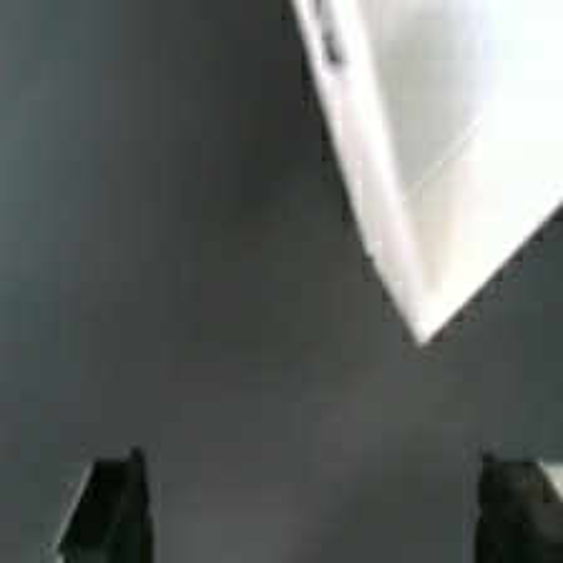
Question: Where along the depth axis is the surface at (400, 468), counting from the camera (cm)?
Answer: In this image, the depth of the surface at (400, 468) is roughly 15.9cm.

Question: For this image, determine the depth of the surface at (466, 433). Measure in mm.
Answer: The surface at (466, 433) sits 161mm from the camera.

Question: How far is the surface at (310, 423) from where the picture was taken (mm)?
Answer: Along the camera's viewing axis, the surface at (310, 423) is 150mm out.

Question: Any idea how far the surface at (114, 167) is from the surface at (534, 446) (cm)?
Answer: The Euclidean distance from the surface at (114, 167) to the surface at (534, 446) measures 17.3cm.

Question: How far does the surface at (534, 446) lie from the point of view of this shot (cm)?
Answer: In this image, the depth of the surface at (534, 446) is roughly 16.7cm.

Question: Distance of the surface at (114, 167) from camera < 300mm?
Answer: Yes

